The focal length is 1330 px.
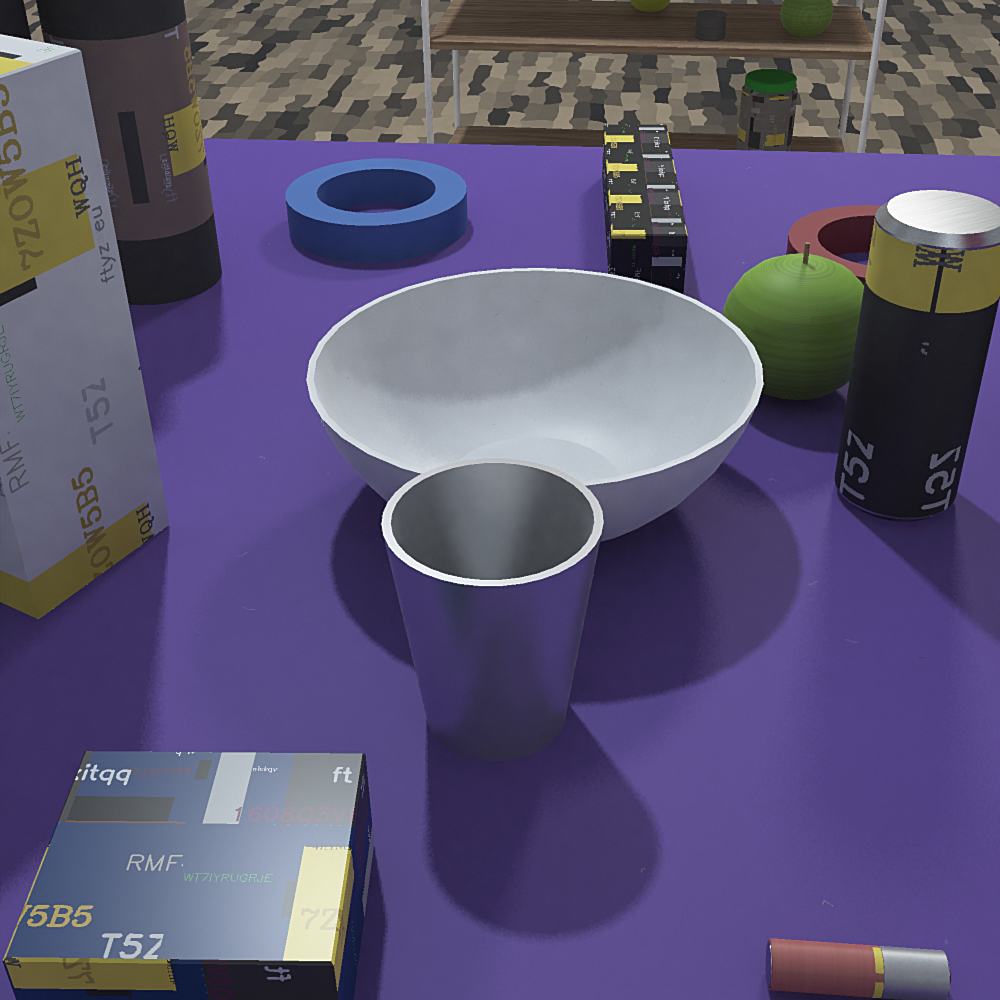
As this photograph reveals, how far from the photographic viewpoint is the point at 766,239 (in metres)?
0.83

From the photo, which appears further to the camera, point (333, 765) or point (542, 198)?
point (542, 198)

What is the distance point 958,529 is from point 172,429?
37.1cm

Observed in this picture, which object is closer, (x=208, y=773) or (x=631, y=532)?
(x=208, y=773)

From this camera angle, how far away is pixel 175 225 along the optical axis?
748 millimetres

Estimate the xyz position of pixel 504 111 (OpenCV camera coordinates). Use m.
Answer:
(0.012, -1.057, 3.608)

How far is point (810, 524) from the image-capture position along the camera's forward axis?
57.9 cm

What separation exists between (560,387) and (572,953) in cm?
31.4

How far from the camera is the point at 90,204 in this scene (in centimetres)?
49.2

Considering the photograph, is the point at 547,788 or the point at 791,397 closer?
the point at 547,788

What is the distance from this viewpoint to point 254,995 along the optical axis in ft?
1.16

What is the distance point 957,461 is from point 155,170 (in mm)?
447

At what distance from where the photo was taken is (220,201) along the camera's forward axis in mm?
898

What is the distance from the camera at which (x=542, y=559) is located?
1.557 feet

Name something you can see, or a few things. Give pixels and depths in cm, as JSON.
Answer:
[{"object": "can", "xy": [919, 353], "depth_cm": 53.0}]

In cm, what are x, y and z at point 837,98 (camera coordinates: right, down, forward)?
(93.3, -111.0, 366.5)

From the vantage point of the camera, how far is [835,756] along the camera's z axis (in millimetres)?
464

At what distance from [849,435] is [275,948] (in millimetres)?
340
